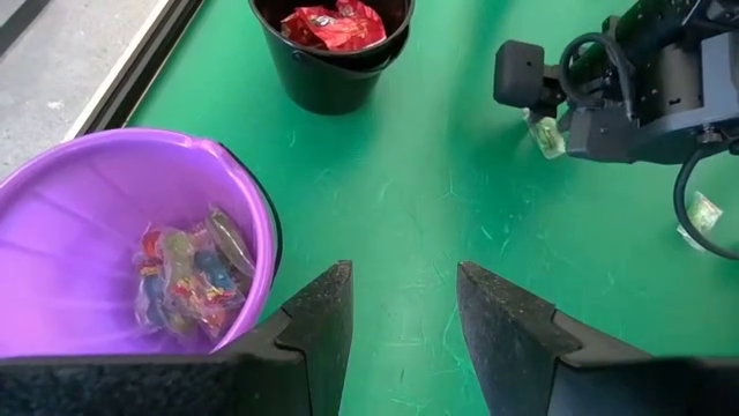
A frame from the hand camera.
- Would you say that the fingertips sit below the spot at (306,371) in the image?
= no
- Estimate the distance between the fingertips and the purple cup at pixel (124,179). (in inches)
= 9.7
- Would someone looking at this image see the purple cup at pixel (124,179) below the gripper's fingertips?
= no
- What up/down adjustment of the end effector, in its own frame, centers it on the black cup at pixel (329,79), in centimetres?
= up by 5.3
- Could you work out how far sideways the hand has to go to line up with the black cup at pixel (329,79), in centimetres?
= left by 5.0
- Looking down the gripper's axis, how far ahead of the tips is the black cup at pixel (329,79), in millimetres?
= 259
